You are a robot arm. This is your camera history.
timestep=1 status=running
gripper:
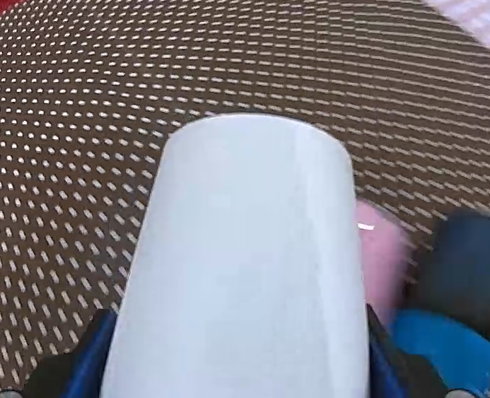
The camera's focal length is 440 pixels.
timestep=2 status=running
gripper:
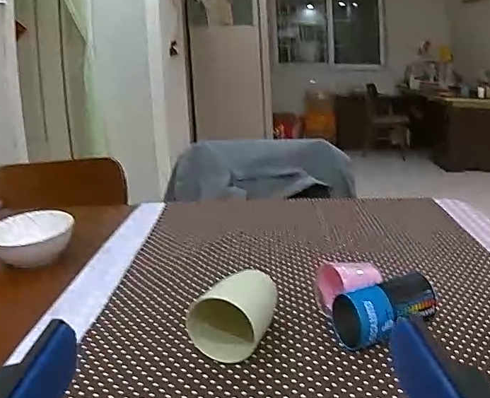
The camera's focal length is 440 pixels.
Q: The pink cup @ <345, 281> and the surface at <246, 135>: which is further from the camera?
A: surface at <246, 135>
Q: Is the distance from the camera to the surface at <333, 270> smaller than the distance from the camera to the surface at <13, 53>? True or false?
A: True.
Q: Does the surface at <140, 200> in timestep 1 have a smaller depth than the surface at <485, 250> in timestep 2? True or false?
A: True.
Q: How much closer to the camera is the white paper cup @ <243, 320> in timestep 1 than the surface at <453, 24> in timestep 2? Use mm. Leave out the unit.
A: 4574
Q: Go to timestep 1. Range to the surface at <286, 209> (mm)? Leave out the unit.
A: 88
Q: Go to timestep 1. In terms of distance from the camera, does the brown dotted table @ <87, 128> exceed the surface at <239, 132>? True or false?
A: True.
